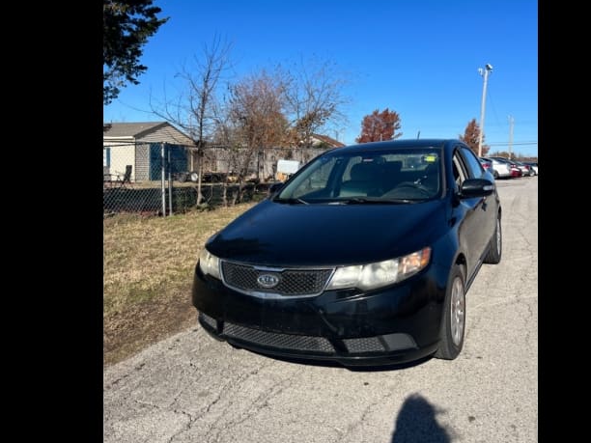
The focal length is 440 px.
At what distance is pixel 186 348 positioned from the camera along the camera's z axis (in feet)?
10.9

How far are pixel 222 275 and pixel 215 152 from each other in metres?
8.17

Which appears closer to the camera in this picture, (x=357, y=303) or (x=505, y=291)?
(x=357, y=303)

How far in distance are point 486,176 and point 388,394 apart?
153 inches

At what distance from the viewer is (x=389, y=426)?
2287mm

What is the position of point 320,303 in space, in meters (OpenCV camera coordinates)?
(0.14, 0.46, 2.46)

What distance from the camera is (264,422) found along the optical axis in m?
2.40

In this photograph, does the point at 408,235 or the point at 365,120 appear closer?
the point at 408,235

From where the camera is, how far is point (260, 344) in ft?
8.75

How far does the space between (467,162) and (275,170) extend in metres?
8.82

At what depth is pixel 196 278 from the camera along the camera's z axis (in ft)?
10.3

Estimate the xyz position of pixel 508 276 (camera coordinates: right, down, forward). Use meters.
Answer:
(2.40, 0.62, 4.82)

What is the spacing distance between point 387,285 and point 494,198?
140 inches

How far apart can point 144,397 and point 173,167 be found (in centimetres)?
819

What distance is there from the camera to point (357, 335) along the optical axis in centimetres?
241

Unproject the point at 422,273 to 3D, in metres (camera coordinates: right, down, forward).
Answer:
(0.75, 0.31, 2.54)

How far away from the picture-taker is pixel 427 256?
261cm

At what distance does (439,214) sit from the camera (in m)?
3.09

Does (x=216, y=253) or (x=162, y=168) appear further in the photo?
(x=162, y=168)

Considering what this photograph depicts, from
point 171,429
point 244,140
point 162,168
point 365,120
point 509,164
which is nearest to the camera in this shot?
point 171,429

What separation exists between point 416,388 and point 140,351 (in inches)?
78.3

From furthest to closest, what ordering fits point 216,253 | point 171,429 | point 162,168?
point 162,168, point 216,253, point 171,429

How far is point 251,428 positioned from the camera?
92.9 inches
